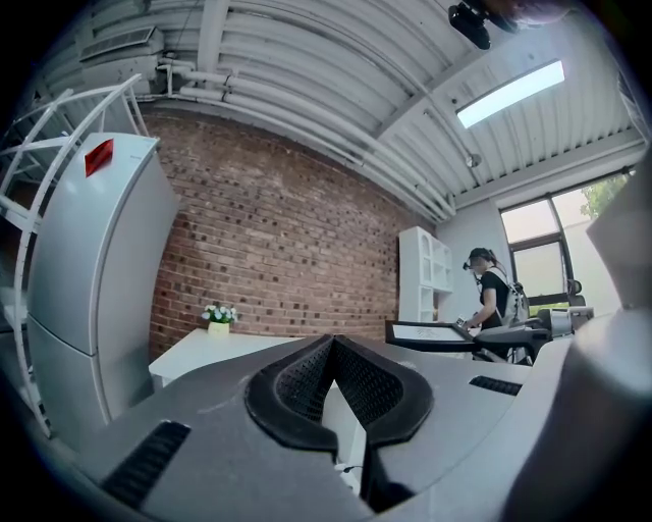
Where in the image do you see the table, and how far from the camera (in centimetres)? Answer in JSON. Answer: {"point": [199, 352], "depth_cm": 49}
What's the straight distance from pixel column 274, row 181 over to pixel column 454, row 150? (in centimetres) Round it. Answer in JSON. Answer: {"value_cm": 226}
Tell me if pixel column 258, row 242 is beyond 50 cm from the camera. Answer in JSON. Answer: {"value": true}
